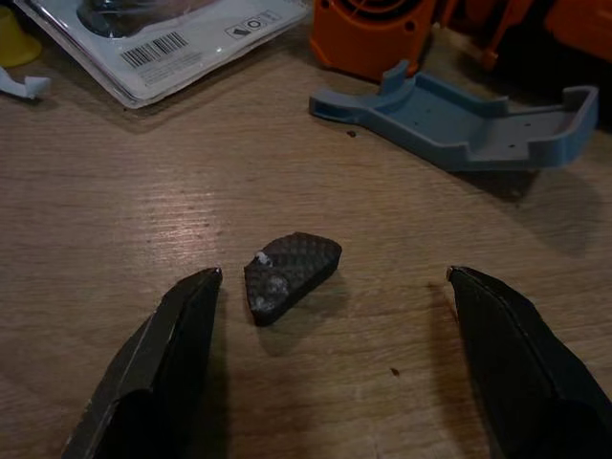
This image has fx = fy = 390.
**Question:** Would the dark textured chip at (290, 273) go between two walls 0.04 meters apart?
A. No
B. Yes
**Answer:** B. Yes

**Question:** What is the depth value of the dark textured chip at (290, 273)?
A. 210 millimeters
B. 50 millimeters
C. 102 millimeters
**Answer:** C. 102 millimeters

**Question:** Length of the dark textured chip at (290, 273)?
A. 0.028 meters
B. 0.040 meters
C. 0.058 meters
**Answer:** A. 0.028 meters

